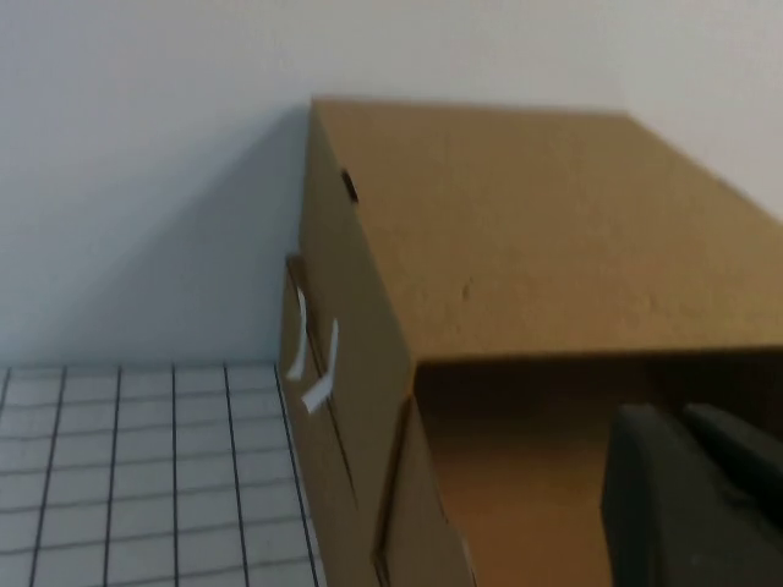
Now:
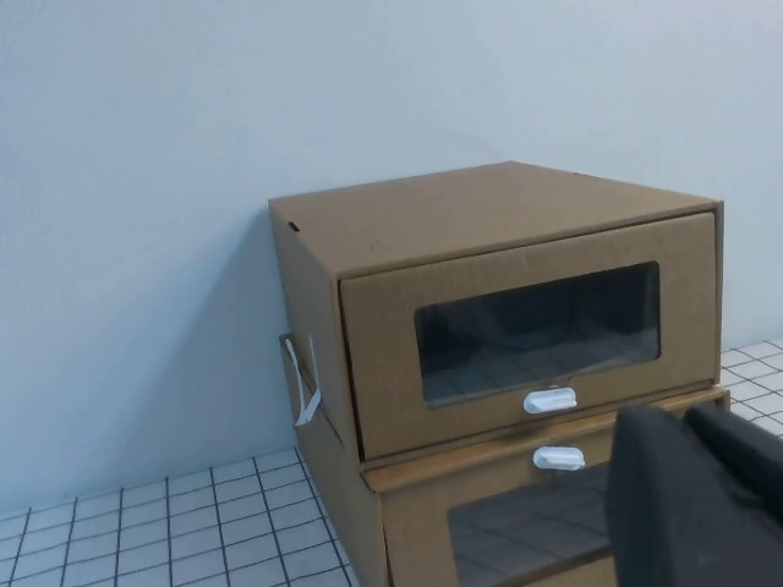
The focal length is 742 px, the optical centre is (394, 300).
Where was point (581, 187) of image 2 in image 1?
[727, 219]
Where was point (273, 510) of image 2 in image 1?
[239, 454]
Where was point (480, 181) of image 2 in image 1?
[590, 147]
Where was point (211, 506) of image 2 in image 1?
[167, 428]
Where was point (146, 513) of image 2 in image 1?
[89, 417]
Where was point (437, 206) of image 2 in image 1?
[538, 193]
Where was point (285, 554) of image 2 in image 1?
[247, 524]
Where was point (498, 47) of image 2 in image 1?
out of view
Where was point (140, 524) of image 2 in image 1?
[80, 432]
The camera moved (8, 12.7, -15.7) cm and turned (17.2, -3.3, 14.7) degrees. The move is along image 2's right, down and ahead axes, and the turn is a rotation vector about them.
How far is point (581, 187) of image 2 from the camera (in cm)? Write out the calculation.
Same point in image 1: (727, 219)
Lens distortion: small
With the camera's turn undone = (727, 219) rotated by (-17.2, 3.3, -14.7) degrees = (774, 352)
Parallax in x = 774 - 581 = 193 px
Pixels from centre = 774 - 394 = 380 px
Depth = (focal length * move right - pixels from centre * move ahead) / parallax = (742 * 8 - 380 * (-15.7)) / 193 = (5936 - (-5966)) / 193 = 11902 / 193 = 61.7 cm
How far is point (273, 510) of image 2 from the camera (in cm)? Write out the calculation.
Same point in image 1: (239, 454)
Lens distortion: small
With the camera's turn undone = (239, 454) rotated by (-17.2, 3.3, -14.7) degrees = (346, 740)
Parallax in y = 740 - 510 = 230 px
Pixels from centre = 740 - 300 = 440 px
Depth = (focal length * move down - pixels from centre * move ahead) / parallax = (742 * 12.7 - 440 * (-15.7)) / 230 = (9423.4 - (-6908)) / 230 = 16331.4 / 230 = 71.0 cm
